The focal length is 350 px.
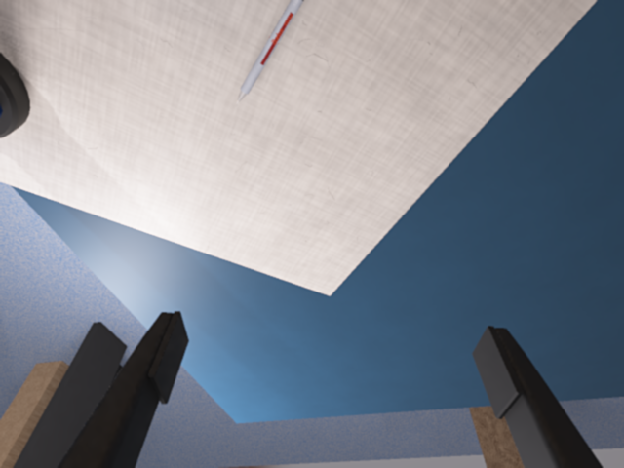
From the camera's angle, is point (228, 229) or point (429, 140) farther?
point (228, 229)

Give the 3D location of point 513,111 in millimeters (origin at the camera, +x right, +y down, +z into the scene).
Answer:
(174, -105, 305)

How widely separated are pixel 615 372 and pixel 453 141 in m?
0.582

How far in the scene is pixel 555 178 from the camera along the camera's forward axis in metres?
0.350

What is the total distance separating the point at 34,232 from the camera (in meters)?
1.706

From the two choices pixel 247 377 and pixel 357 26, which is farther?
pixel 247 377

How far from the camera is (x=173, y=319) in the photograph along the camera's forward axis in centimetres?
11.8

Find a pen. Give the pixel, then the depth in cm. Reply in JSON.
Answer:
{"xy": [269, 47], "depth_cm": 26.7}

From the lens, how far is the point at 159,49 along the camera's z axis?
0.277 metres

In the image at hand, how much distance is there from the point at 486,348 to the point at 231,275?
37.2 cm

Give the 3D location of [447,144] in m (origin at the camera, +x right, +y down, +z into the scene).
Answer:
(0.125, -0.082, 0.327)

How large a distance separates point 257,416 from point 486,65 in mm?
762

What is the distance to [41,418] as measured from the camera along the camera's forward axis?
1.786 metres

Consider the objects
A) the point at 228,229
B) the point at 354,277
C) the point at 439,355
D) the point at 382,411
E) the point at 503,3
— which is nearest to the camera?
the point at 503,3

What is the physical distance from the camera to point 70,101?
306mm

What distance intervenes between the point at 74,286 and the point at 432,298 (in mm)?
2118

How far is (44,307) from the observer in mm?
2117

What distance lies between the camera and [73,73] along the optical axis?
291 millimetres
